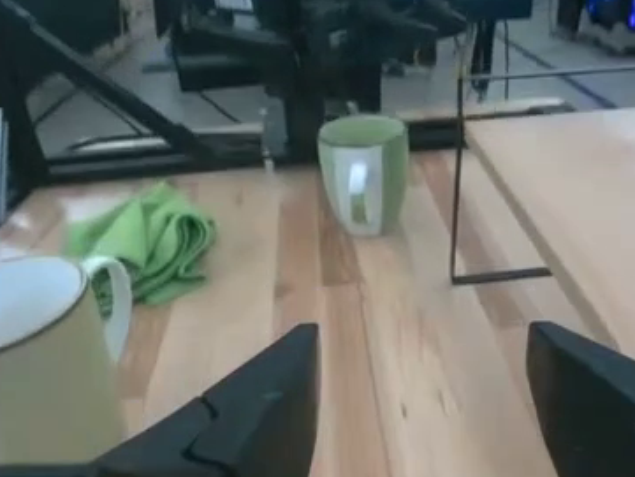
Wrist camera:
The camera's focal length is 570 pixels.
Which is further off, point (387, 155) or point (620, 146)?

Point (387, 155)

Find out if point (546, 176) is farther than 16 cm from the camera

Yes

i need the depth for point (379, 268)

53.3 cm

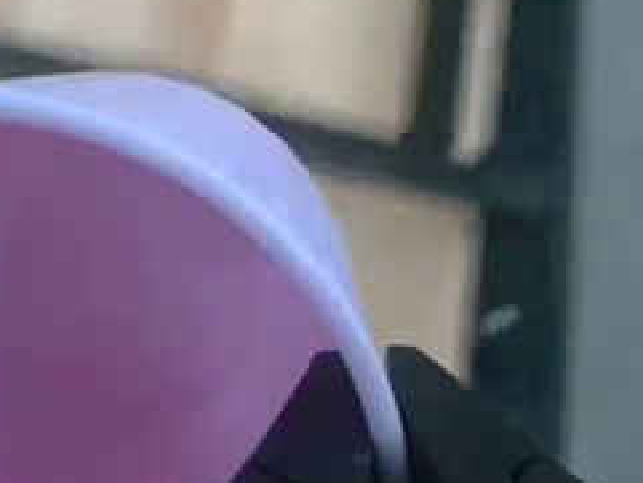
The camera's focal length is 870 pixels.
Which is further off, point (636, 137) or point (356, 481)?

Point (636, 137)

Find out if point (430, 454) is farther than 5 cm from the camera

Yes

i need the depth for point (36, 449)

14.5 cm

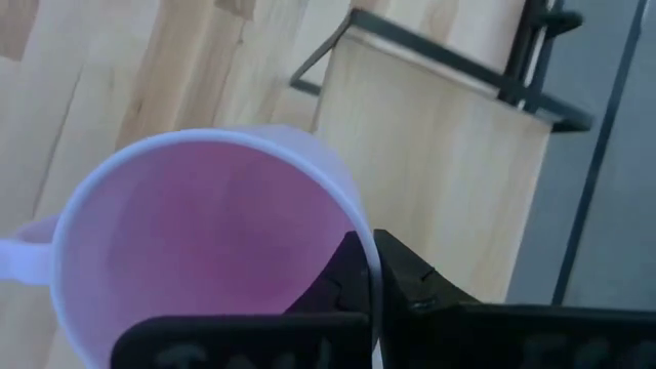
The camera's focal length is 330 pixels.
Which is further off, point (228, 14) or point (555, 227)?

Point (555, 227)

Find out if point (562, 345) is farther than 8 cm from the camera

No

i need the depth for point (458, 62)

21.3 cm

